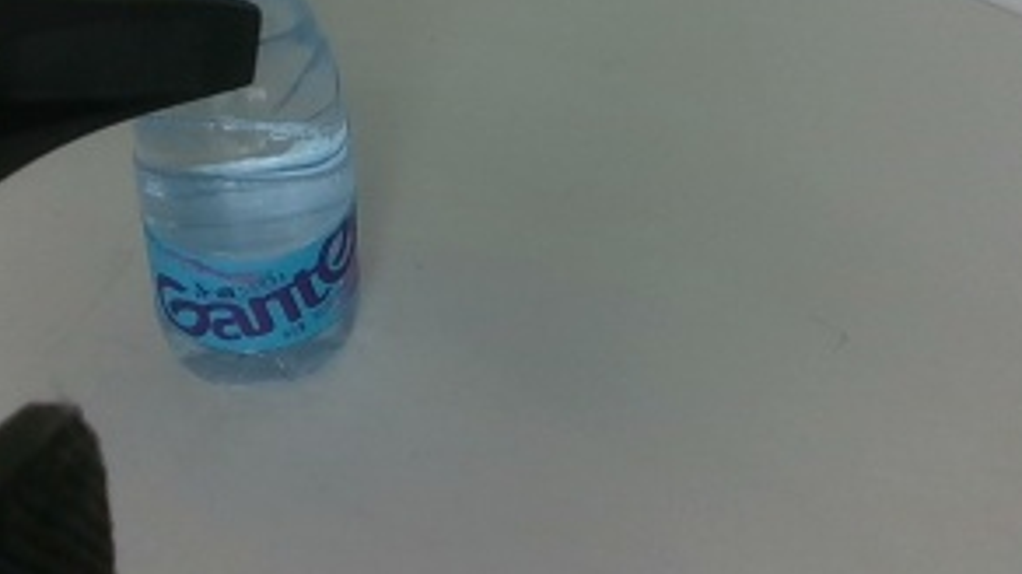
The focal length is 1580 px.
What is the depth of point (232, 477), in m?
0.48
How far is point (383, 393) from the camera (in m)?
0.51
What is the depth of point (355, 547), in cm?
46.0
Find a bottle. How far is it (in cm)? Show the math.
Pixel: (246, 176)
Edge pixels: (138, 134), (344, 122)
Span in the image = √((344 − 138)² + (134 − 122)²) = 206 px
Physical span ≈ 5.8 cm
Depth = focal length × physical span / span in the image = 1580 × 5.8 / 206 = 44.5 cm
